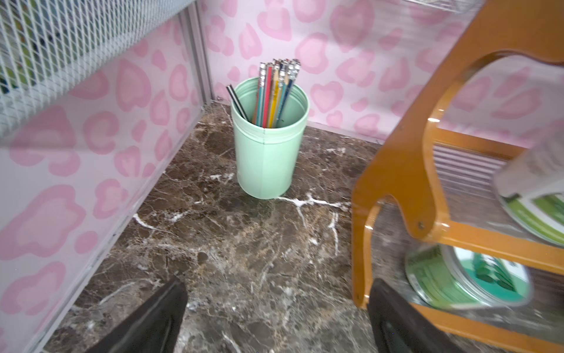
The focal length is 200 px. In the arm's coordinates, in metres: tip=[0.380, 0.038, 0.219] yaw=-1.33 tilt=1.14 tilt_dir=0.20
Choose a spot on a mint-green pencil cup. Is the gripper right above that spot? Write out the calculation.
Mint-green pencil cup: at (268, 146)
Going straight down, the gripper lands at: (261, 321)
Error right in the picture ≈ -0.003 m
Error up in the picture ≈ 0.160 m
Picture right, in the arm's axes = (cos(yaw), sin(yaw)) = (cos(-1.33), sin(-1.33)) = (0.238, -0.971)
Picture up, in the arm's axes = (-sin(yaw), cos(yaw)) = (0.971, 0.238)
Move = error right × picture right + error up × picture up = -0.003 × (0.238, -0.971) + 0.160 × (0.971, 0.238) = (0.155, 0.041) m
New position = tip + move = (0.380, 0.038) + (0.155, 0.041) = (0.535, 0.079) m
Length of the move = √(0.155² + 0.041²) = 0.160 m
Lined up (within 0.02 m)? 0.160 ≥ 0.02, so no
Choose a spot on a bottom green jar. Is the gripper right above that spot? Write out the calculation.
Bottom green jar: at (467, 278)
Going straight down, the gripper lands at: (261, 321)
Error right in the picture ≈ 0.213 m
Error up in the picture ≈ 0.030 m
Picture right, in the arm's axes = (cos(yaw), sin(yaw)) = (cos(-1.33), sin(-1.33)) = (0.238, -0.971)
Picture up, in the arm's axes = (-sin(yaw), cos(yaw)) = (0.971, 0.238)
Move = error right × picture right + error up × picture up = 0.213 × (0.238, -0.971) + 0.030 × (0.971, 0.238) = (0.080, -0.200) m
New position = tip + move = (0.380, 0.038) + (0.080, -0.200) = (0.460, -0.162) m
Length of the move = √(0.080² + (-0.200)²) = 0.215 m
Lined up (within 0.02 m)? 0.215 ≥ 0.02, so no
